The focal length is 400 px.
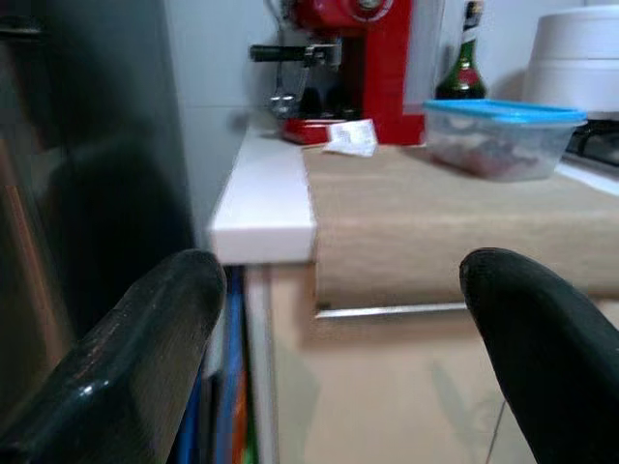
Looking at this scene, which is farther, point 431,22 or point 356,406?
point 431,22

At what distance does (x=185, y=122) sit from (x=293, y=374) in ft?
2.029

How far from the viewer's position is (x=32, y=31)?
306mm

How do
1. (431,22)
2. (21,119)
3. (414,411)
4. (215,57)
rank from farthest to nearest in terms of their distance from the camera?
(215,57), (431,22), (414,411), (21,119)

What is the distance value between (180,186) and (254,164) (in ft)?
1.045

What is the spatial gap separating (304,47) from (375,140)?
20.1cm

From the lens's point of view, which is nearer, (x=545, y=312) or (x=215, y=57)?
(x=545, y=312)

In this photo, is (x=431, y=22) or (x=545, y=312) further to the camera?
(x=431, y=22)

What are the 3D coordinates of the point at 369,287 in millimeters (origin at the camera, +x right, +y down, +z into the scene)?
(53, 49, 351)

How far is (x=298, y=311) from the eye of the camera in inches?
15.53

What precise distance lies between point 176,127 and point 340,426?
630mm

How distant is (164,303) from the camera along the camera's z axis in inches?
2.79

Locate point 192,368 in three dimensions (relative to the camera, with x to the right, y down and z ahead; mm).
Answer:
(-25, 29, 84)

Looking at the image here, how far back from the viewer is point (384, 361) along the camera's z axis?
0.434 metres

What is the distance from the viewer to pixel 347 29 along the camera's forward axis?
0.597 metres

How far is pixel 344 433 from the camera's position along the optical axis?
0.481 metres

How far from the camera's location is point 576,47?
0.636 m

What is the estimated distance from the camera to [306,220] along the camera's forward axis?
356mm

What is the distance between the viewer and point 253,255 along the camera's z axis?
34.5 cm

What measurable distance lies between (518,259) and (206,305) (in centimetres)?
7.0

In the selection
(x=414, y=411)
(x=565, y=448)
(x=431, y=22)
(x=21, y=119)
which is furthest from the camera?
(x=431, y=22)

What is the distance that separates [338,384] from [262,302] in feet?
0.468

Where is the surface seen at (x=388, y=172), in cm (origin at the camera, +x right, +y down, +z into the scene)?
(9.9, -7.7, 50.3)
